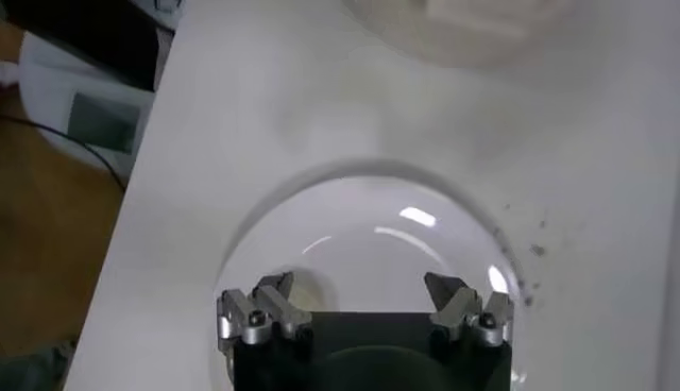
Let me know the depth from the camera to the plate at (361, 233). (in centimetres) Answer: 35.9cm.
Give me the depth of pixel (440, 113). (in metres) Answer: 0.386m.
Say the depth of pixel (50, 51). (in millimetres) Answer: 843mm.
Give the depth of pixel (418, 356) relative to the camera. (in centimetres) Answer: 13.3cm.
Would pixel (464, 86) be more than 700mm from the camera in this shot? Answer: No.
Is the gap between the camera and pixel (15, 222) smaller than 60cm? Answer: No.
